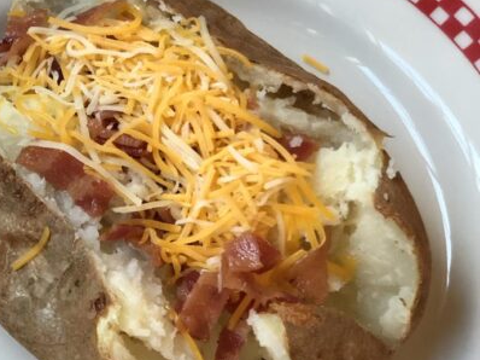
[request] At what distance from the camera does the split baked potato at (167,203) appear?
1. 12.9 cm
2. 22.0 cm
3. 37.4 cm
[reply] 3. 37.4 cm
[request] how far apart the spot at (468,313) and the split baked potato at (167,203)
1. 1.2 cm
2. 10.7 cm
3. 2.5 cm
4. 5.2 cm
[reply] 2. 10.7 cm
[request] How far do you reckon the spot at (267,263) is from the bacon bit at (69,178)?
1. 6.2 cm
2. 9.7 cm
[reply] 1. 6.2 cm
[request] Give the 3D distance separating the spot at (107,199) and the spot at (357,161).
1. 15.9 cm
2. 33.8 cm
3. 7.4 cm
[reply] 3. 7.4 cm
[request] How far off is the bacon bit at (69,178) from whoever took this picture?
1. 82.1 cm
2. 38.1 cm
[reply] 2. 38.1 cm
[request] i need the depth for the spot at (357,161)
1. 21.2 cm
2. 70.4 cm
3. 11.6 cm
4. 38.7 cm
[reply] 4. 38.7 cm
